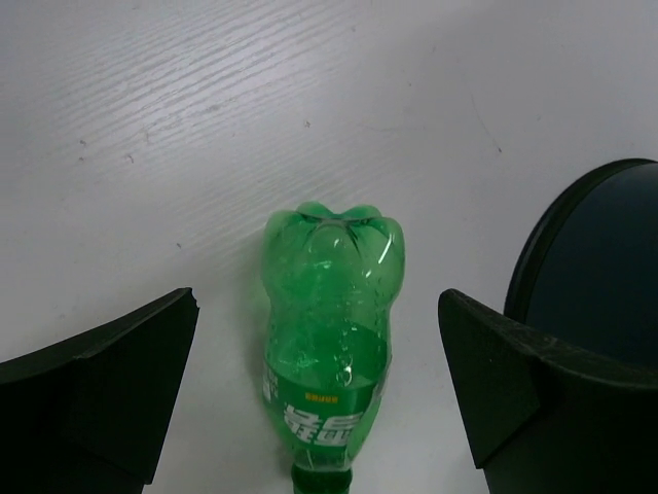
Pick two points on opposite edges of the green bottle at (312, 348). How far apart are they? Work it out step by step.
Physical size ≈ 5.5 cm
Opposite edges: (265, 348), (391, 348)
Apparent size = 391 - 265 = 126 px
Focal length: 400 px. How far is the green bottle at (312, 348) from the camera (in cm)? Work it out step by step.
Depth = focal length × physical size / apparent size = 400 × 5.5 / 126 = 17.5 cm
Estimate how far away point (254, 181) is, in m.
0.196
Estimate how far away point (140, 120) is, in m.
0.176
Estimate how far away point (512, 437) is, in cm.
8.9
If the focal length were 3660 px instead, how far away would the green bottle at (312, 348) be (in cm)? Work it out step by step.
Depth = focal length × physical size / apparent size = 3660 × 5.5 / 126 = 159.8 cm
